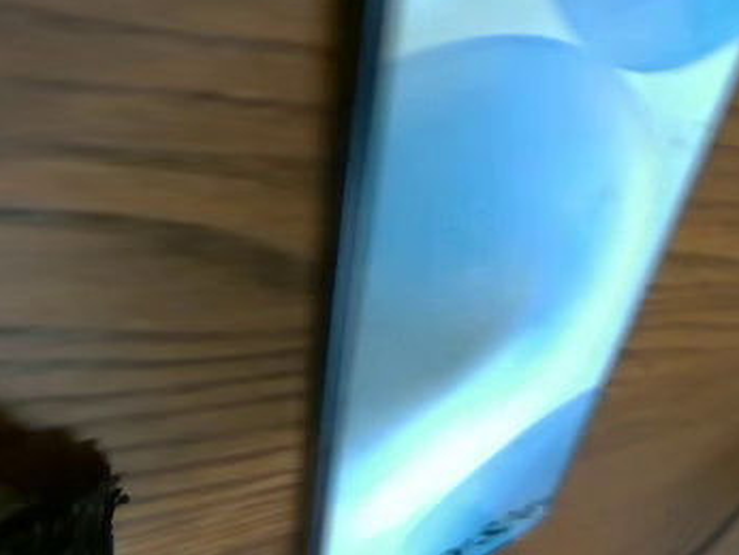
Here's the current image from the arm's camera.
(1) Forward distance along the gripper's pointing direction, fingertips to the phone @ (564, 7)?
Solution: ~0.021 meters
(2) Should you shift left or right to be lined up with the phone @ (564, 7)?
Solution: right
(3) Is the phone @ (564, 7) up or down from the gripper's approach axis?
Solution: up
